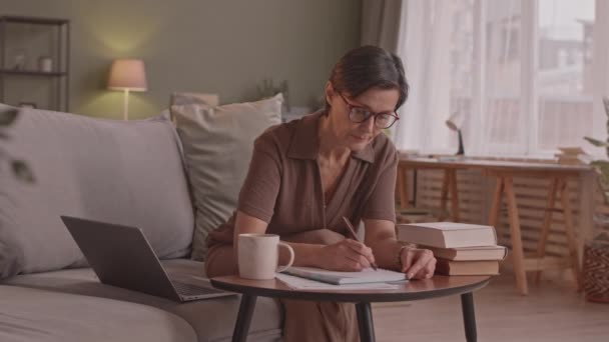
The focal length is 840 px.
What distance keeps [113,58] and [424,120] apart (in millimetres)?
2734

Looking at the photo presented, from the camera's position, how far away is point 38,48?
7.04 meters

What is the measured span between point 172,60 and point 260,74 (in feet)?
2.72

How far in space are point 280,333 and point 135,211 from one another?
2.05 feet

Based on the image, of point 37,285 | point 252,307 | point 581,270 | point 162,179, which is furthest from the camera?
point 581,270

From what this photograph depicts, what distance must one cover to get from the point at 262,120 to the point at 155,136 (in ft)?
1.18

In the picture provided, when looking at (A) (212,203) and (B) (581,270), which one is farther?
(B) (581,270)

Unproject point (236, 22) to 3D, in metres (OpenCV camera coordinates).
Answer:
(-0.62, -1.36, 7.69)

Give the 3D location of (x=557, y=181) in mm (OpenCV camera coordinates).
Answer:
(1478, 61, 4914)

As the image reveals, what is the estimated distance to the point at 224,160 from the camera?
8.90 ft

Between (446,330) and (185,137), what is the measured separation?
4.93 ft

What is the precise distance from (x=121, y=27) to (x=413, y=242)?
582cm

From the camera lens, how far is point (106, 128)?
2.52 m

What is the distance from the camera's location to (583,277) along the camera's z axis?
439 cm

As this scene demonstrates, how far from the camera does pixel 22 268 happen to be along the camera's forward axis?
7.18 feet

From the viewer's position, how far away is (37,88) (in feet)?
23.0

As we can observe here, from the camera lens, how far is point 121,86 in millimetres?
6965

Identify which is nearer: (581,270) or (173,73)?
(581,270)

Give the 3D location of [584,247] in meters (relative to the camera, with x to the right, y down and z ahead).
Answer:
(1.46, 0.40, 4.38)

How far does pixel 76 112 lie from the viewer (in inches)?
282

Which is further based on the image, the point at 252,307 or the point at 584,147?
the point at 584,147

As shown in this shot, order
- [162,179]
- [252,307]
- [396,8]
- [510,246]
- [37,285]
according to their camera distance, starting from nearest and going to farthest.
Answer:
[252,307] → [37,285] → [162,179] → [510,246] → [396,8]

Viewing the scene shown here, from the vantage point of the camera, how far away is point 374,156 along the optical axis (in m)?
2.21
